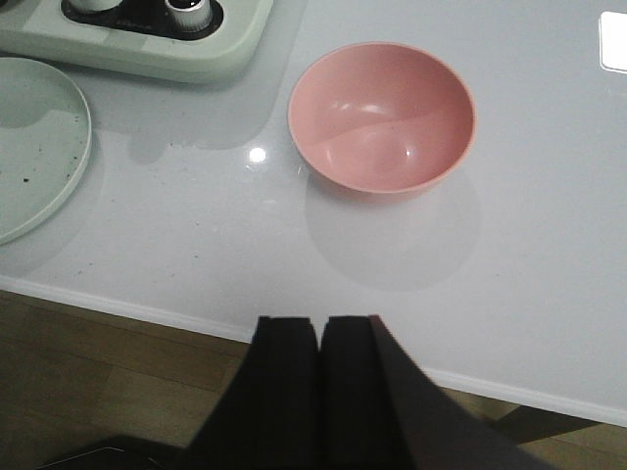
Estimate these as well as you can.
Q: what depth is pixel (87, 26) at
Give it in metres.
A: 0.386
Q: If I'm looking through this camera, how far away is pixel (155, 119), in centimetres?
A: 42.1
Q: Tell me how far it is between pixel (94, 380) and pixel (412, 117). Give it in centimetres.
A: 98.3
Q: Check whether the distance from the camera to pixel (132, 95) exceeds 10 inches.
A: Yep
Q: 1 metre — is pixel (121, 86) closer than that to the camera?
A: Yep
